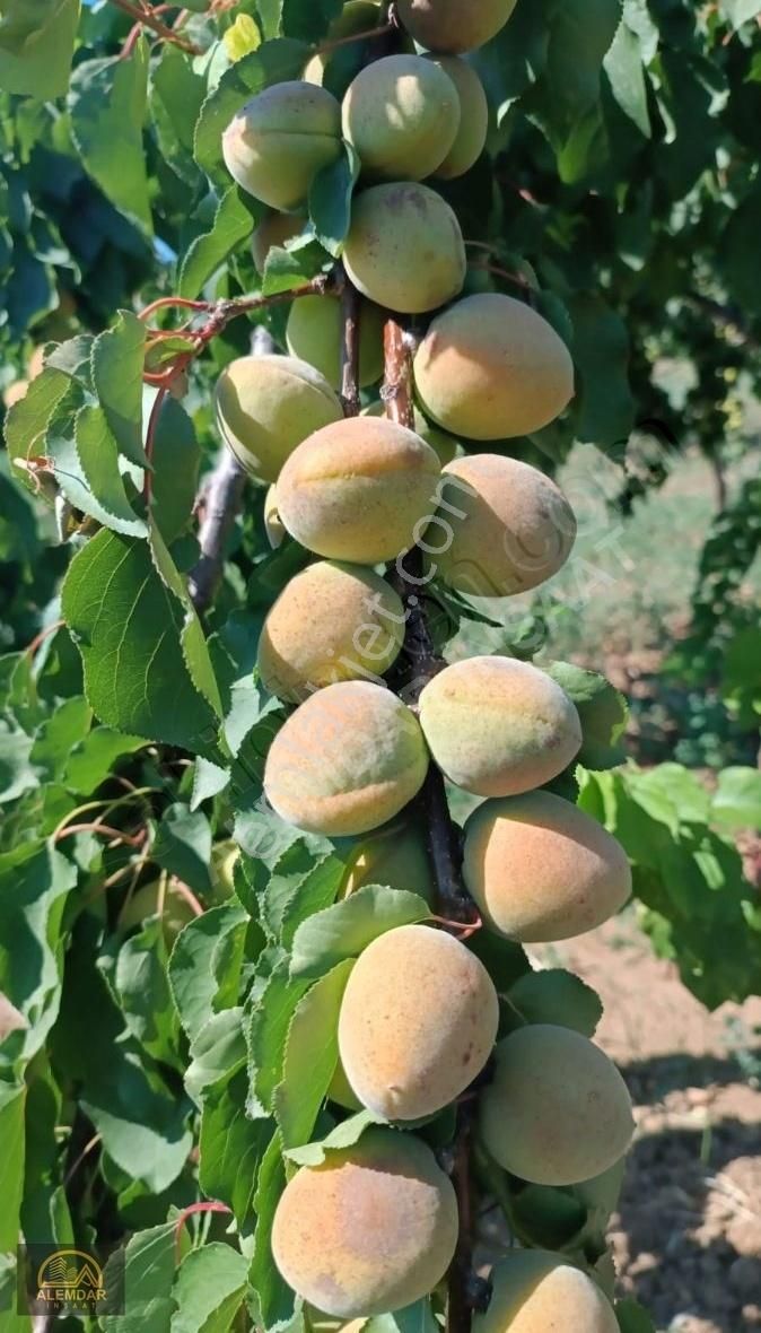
Determine whether the apricot at (416,1022) is narrower than 5.3 centimeters. Answer: yes
Which is more close to camera, the apricot at (416,1022) or the green leaf at (133,645)? Answer: The apricot.
